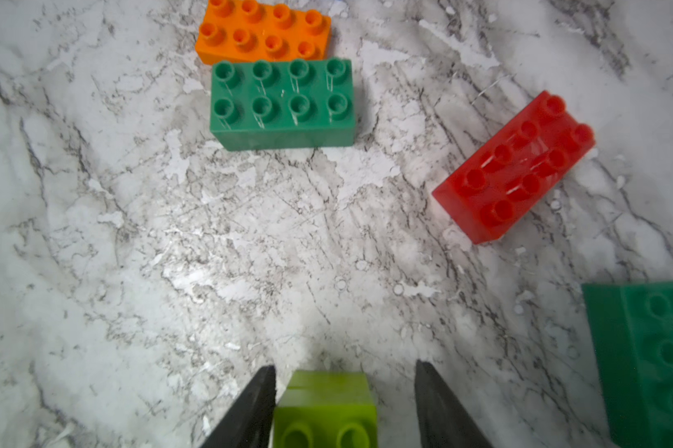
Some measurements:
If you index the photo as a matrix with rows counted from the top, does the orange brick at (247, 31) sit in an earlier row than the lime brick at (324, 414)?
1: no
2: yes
2: yes
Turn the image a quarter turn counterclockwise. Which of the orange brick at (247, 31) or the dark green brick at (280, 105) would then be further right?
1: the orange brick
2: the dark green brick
2: the dark green brick
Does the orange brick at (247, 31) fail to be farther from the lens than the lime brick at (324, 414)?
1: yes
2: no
2: no
